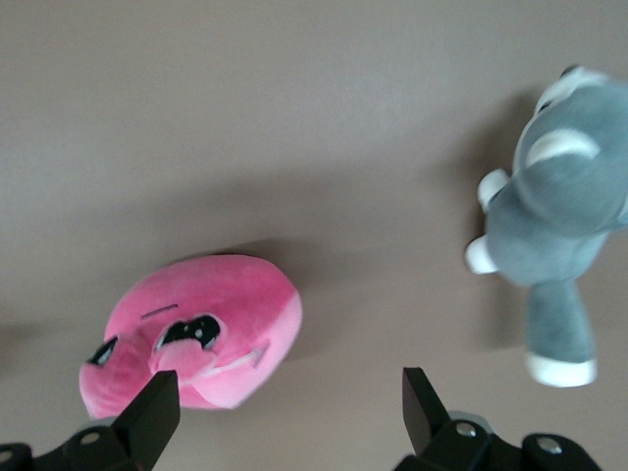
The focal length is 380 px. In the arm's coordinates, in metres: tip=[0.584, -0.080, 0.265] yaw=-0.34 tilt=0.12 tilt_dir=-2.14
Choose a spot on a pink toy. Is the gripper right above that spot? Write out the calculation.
Pink toy: at (214, 319)
Where the gripper would land: (310, 236)
Offset right in the picture ≈ -0.067 m
Offset up in the picture ≈ -0.028 m
Picture right, in the arm's axes = (cos(yaw), sin(yaw)) = (cos(-0.34), sin(-0.34)) = (0.943, -0.333)
Picture up, in the arm's axes = (-sin(yaw), cos(yaw)) = (0.333, 0.943)
Move = offset right * picture right + offset up * picture up = -0.067 * (0.943, -0.333) + (-0.028) * (0.333, 0.943) = (-0.073, -0.004) m
New position = tip + move = (0.584, -0.080) + (-0.073, -0.004) = (0.511, -0.084) m
Distance to move = sqrt((-0.073)^2 + (-0.004)^2) = 0.073 m
Lined up (within 0.02 m)? 0.073 >= 0.02, so no
